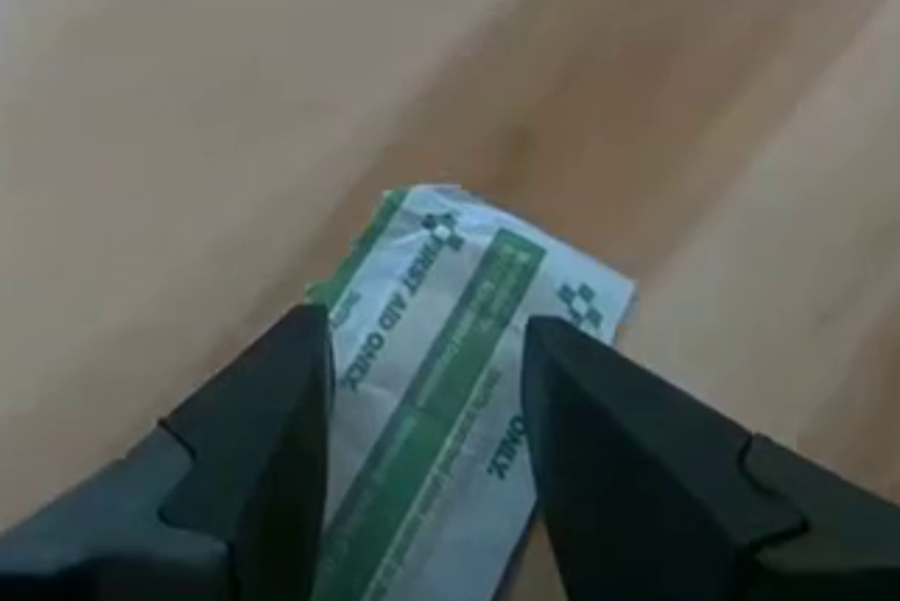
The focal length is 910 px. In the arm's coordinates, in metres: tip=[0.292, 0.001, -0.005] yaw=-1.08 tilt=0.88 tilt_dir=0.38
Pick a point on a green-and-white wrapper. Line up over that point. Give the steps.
Green-and-white wrapper: pixel (451, 370)
Spot straight below the gripper: (440, 366)
Error right in the picture ≈ 0.000 m
Error up in the picture ≈ -0.001 m
Picture right, in the arm's axes = (cos(yaw), sin(yaw)) = (cos(-1.08), sin(-1.08)) = (0.471, -0.882)
Picture up, in the arm's axes = (-sin(yaw), cos(yaw)) = (0.882, 0.471)
Move = error right × picture right + error up × picture up = 0.000 × (0.471, -0.882) + (-0.001) × (0.882, 0.471) = (-0.001, 0.000) m
Goal = tip + move = (0.292, 0.001) + (-0.001, 0.000) = (0.291, 0.001) m
Distance to move = √((-0.001)² + 0.000²) = 0.001 m
Lined up already (within 0.02 m)? 0.001 < 0.02, so yes
